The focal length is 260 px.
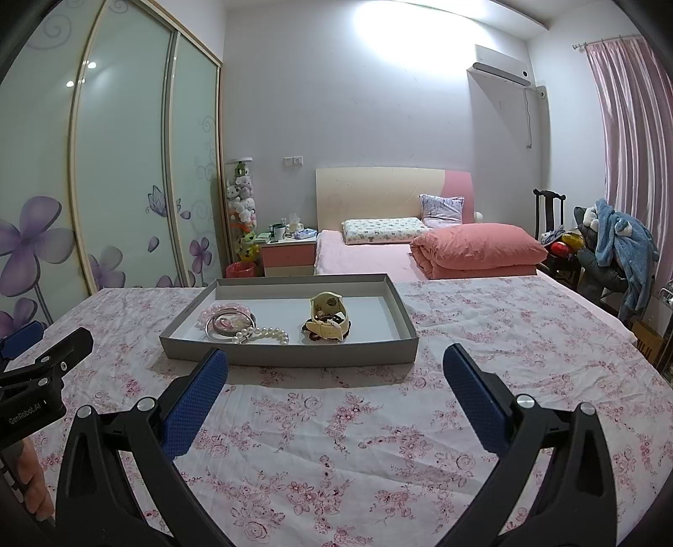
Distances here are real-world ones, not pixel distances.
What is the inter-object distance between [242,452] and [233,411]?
0.051m

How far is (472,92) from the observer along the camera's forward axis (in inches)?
73.94

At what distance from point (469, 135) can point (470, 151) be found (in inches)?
6.79

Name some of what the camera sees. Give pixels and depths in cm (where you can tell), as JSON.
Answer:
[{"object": "cream watch", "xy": [328, 316]}, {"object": "floral tablecloth", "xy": [378, 441], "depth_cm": 18.5}, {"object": "pink bead bracelet", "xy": [220, 307]}, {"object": "shallow grey box", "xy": [291, 357], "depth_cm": 27.3}, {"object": "white pearl string", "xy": [263, 335]}]

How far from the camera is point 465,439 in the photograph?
17.1cm

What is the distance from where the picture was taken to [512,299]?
0.403 m

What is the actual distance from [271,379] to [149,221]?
56.13 inches

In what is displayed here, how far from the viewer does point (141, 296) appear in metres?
0.472

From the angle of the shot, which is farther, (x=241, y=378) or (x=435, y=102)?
(x=435, y=102)

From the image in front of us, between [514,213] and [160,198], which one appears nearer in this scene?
[160,198]

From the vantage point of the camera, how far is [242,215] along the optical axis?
2.053 meters

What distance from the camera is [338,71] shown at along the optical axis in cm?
183.4

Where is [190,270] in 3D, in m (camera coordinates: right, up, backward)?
(-1.032, 0.022, -1.640)

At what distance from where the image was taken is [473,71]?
69.95 inches

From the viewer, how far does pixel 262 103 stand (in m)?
1.918

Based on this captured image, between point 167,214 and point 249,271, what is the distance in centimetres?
82.8

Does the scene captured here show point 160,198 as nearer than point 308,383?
No

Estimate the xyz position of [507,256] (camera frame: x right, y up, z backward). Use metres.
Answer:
(0.851, 0.084, -1.088)
